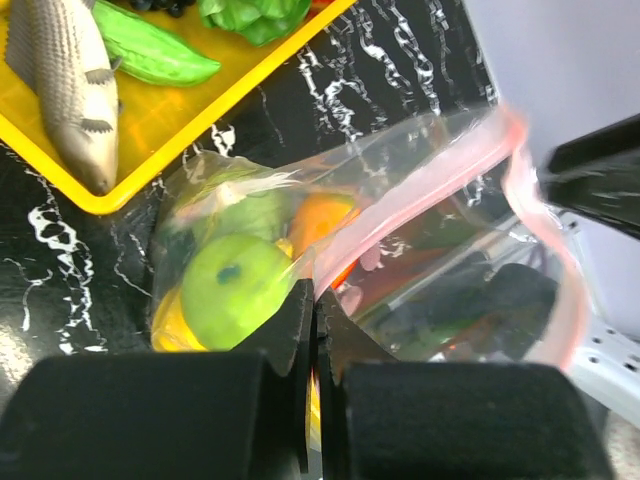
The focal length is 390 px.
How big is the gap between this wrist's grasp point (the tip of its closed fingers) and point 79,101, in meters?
0.25

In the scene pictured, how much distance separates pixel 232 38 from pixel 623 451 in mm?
806

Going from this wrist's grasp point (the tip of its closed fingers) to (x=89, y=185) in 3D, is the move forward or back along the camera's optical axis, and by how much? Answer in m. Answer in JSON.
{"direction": "forward", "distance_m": 0.158}

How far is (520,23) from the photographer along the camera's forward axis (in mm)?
541

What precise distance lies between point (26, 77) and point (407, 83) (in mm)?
391

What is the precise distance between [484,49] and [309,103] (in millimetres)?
302

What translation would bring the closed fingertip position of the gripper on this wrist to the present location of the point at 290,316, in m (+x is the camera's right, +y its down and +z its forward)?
(-0.006, 0.000, -0.044)

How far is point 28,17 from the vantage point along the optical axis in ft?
0.89

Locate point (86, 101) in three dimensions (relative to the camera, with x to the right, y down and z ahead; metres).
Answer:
(-0.173, -0.105, 0.285)

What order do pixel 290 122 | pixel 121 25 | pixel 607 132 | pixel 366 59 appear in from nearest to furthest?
pixel 607 132, pixel 121 25, pixel 290 122, pixel 366 59

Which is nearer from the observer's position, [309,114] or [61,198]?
[61,198]

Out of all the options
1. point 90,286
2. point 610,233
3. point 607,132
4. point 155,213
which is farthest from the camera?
point 610,233

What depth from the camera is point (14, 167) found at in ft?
1.01

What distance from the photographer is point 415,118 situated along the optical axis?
48.7 cm

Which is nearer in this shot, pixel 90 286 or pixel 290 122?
pixel 90 286

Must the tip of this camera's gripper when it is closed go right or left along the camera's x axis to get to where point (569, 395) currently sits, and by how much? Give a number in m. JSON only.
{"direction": "right", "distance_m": 0.023}

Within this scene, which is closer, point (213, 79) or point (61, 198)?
point (61, 198)

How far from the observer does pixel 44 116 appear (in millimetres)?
291

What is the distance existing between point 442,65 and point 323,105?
0.641 ft

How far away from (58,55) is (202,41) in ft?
0.45

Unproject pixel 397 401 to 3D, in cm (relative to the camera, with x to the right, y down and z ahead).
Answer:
(0.6, 1.3, 3.2)

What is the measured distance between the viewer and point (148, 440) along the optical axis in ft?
0.10

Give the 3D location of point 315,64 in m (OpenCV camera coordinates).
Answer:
(-0.007, -0.198, 0.429)

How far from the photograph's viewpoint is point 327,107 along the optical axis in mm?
435

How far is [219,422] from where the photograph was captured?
0.03 metres

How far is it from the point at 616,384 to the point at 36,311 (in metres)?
0.48

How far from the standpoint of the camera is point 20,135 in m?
0.26
